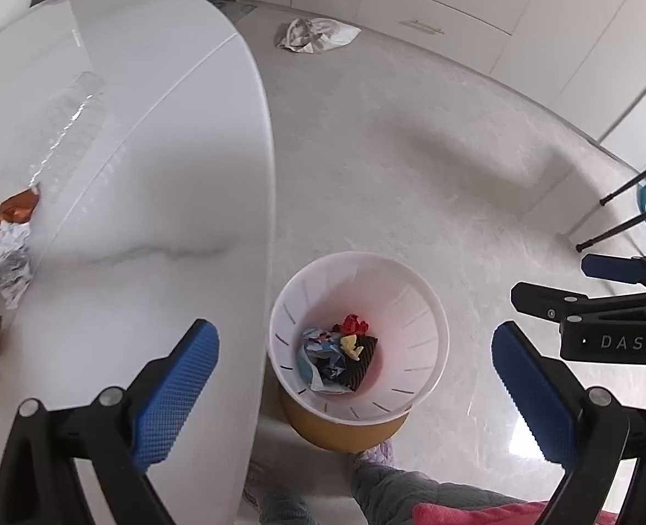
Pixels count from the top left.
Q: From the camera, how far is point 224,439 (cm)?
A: 19.8cm.
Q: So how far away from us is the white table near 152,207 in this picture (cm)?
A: 25.3cm.
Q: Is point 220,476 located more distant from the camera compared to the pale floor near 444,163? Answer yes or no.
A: No.
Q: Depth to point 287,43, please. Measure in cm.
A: 142.3cm.
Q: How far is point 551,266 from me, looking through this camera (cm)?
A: 111.6cm.
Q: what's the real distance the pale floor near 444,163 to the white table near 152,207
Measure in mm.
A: 1212mm.
